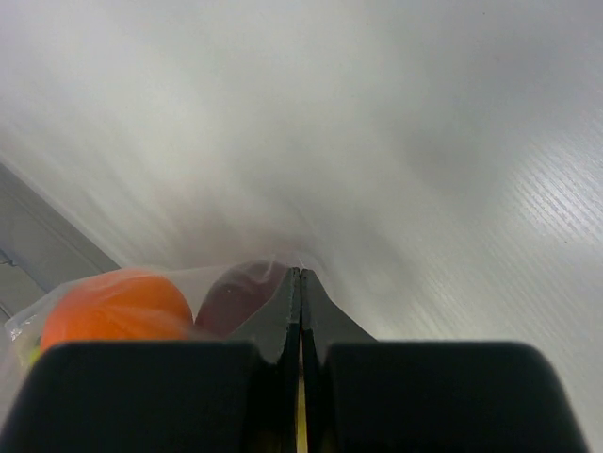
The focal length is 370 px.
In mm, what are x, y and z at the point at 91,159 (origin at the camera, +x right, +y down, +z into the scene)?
(-206, -69, 352)

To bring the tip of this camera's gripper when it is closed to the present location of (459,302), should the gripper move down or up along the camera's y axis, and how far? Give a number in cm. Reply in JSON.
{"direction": "down", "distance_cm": 2.4}

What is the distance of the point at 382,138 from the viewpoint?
221 mm

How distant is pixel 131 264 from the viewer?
357 millimetres

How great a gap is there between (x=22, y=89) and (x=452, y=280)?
453 mm

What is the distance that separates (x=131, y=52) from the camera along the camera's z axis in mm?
301

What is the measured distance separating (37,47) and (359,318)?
395mm

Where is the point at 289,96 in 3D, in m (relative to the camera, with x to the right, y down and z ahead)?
(-0.010, -0.088, 0.244)

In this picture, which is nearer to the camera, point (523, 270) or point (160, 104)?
point (523, 270)

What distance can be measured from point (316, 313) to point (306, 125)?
17.2 centimetres

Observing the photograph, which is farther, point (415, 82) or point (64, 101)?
point (64, 101)

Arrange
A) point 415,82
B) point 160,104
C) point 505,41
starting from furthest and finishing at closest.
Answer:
point 160,104 > point 415,82 > point 505,41

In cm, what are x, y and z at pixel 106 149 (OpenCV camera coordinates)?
(-18.4, -7.5, 33.9)

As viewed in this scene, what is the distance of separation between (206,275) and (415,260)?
169 millimetres

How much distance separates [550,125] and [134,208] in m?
0.322

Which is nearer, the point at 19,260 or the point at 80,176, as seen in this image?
the point at 80,176

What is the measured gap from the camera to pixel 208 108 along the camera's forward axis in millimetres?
276

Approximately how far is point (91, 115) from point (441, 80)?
0.307m

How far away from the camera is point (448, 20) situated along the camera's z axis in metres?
0.193

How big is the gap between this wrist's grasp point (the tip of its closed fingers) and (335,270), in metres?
0.107

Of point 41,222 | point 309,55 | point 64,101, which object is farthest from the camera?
point 41,222

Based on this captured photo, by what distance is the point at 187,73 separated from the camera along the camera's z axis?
0.915 ft

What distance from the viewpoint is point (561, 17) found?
0.171 metres

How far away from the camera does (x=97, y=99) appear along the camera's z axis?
1.088 ft

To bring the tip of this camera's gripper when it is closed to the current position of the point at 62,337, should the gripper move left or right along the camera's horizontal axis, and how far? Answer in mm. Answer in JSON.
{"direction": "left", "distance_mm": 117}

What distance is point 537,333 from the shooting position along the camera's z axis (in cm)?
20.3

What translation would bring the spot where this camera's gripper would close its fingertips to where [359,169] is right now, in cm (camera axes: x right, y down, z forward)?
(3.6, -5.8, 8.2)
